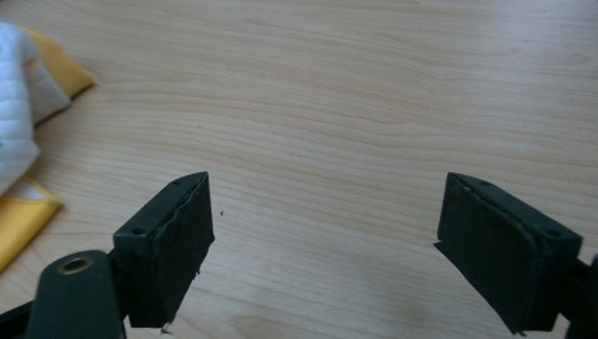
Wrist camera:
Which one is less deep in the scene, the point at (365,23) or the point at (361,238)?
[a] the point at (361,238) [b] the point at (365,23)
a
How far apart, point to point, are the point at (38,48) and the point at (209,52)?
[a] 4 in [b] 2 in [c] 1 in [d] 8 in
a
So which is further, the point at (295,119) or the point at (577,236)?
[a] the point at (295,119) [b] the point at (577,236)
a
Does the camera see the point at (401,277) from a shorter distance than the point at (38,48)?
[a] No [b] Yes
b
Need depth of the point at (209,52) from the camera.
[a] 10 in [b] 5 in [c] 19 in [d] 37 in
a
